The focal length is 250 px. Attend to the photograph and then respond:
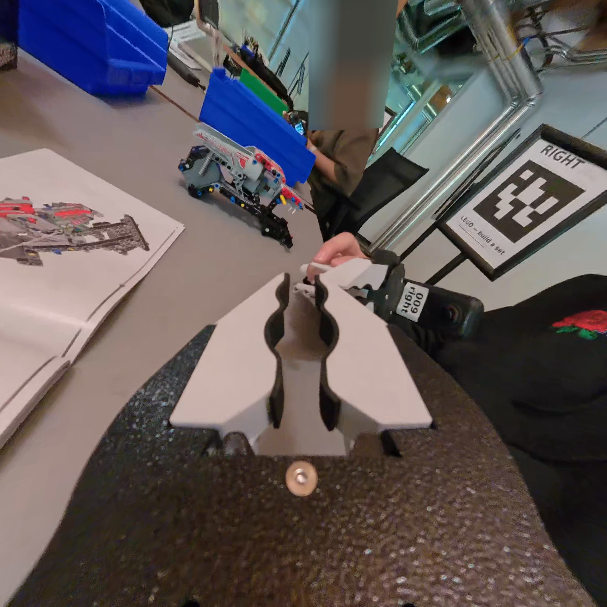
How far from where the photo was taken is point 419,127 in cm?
413.6

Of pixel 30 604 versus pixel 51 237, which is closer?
pixel 30 604

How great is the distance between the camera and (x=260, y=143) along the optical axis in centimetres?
62.3

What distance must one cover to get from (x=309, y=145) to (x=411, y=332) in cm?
109.5

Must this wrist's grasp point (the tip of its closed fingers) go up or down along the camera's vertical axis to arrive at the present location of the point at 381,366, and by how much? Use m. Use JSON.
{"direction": "down", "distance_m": 0.034}

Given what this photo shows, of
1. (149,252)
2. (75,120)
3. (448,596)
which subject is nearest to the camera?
(448,596)

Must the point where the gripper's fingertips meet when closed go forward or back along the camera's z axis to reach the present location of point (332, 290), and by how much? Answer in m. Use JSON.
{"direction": "back", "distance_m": 0.034}

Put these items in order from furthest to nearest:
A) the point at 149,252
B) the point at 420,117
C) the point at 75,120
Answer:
1. the point at 420,117
2. the point at 75,120
3. the point at 149,252

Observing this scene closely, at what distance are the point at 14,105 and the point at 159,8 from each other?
13.482ft

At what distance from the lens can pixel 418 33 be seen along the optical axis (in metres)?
3.800

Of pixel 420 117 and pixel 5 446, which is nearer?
pixel 5 446

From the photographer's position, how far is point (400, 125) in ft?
14.056

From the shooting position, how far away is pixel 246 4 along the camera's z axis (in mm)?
4929

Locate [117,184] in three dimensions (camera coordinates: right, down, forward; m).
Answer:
(-0.193, -0.124, 0.265)

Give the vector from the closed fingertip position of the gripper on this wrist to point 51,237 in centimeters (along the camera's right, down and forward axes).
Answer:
(-17.8, -3.2, 2.7)

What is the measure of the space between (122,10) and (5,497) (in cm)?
68.5

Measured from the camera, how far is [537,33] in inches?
103.46

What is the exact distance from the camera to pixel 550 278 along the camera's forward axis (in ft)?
7.429

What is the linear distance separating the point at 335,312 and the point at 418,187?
177.17 inches

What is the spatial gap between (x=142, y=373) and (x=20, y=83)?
365 mm

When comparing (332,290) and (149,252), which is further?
(149,252)

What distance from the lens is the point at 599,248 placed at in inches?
81.46

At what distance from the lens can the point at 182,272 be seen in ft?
0.794

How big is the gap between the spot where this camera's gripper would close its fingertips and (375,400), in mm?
95

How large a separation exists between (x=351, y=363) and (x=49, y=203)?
0.264m

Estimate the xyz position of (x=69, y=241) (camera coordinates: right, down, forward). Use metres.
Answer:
(-0.172, -0.046, 0.187)

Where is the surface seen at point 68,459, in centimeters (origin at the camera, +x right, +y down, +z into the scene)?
(-10.9, 7.2, 11.8)
